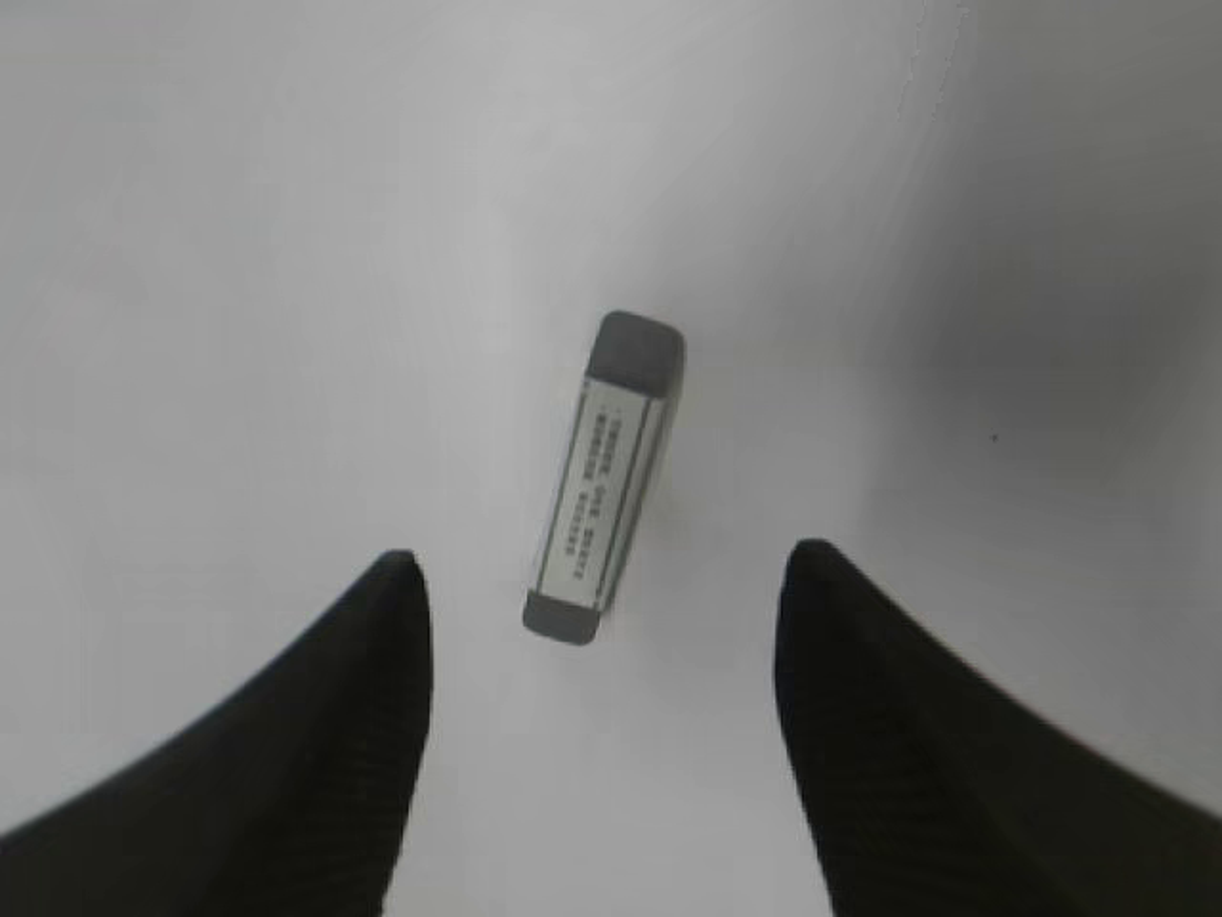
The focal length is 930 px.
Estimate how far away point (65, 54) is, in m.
0.172
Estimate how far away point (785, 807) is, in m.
0.206
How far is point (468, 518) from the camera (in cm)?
19.2
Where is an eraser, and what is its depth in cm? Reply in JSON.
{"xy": [638, 354], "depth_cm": 17.0}
